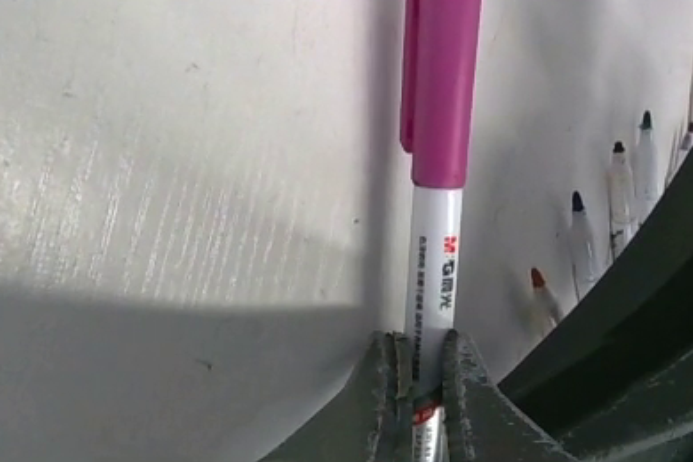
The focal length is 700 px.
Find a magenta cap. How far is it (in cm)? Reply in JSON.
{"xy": [443, 0], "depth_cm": 12.3}
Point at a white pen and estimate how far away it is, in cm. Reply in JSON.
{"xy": [621, 191], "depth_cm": 25.4}
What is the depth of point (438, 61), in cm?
12.6
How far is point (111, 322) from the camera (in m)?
0.10
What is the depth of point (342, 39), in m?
0.13
